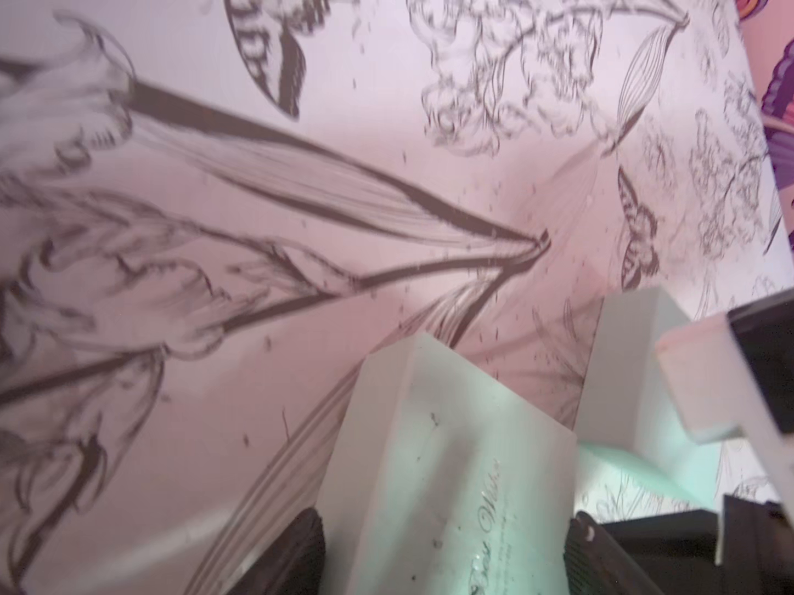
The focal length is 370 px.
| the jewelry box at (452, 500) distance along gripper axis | 1.1 centimeters. |
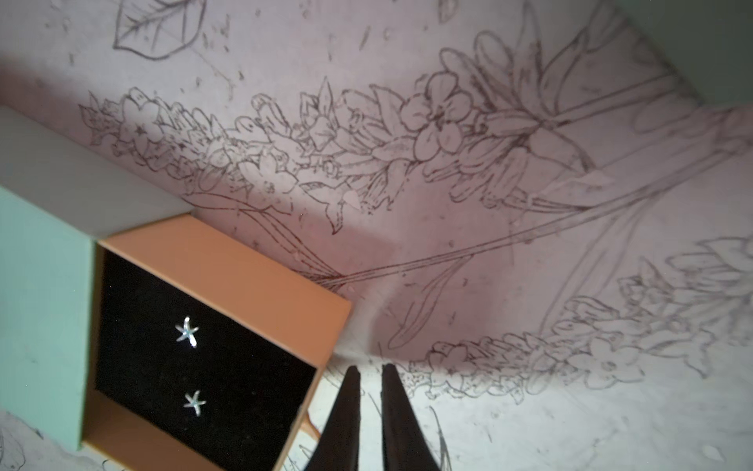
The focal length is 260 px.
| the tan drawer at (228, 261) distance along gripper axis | 1.2 centimeters. |
